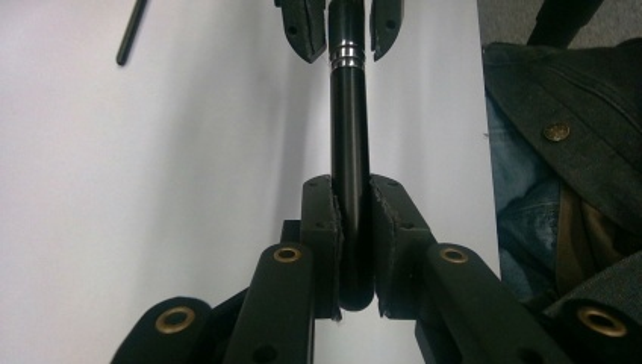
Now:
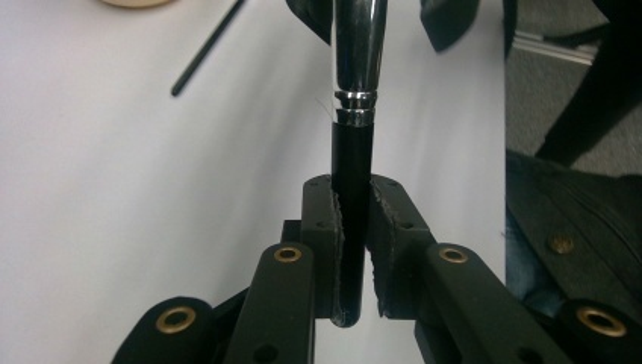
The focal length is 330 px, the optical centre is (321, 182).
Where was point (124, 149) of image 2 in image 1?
[87, 135]
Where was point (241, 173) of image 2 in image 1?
[209, 133]
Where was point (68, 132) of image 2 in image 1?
[26, 130]
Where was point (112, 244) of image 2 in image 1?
[103, 231]
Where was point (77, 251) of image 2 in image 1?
[72, 244]
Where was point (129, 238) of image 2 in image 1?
[117, 222]
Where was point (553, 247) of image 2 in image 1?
[549, 137]
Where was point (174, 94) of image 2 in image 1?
[121, 64]
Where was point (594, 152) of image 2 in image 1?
[598, 23]
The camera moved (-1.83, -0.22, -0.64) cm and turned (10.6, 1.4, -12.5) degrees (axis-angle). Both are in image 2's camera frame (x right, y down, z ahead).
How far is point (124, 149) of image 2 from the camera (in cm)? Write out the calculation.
In image 1: (87, 135)
Lens distortion: small
Without the rotation = (87, 135) rotated by (-10.6, -1.4, 12.5) degrees = (89, 146)
Shift in x = 89 - 124 = -35 px
Pixels from centre = 89 - 321 = -232 px
Depth = (focal length × move right - pixels from centre × move ahead) / shift = (330 × (-1.83) - (-232) × (-0.64)) / (-35) = (-603.9 - 148.48) / (-35) = -752.38 / (-35) = 21.5 cm
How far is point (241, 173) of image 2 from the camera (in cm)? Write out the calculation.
In image 1: (209, 133)
Lens distortion: small
Without the rotation = (209, 133) rotated by (-10.6, -1.4, 12.5) degrees = (209, 170)
Shift in x = 209 - 241 = -32 px
Pixels from centre = 209 - 321 = -112 px
Depth = (focal length × move right - pixels from centre × move ahead) / shift = (330 × (-1.83) - (-112) × (-0.64)) / (-32) = (-603.9 - 71.68) / (-32) = -675.58 / (-32) = 21.1 cm
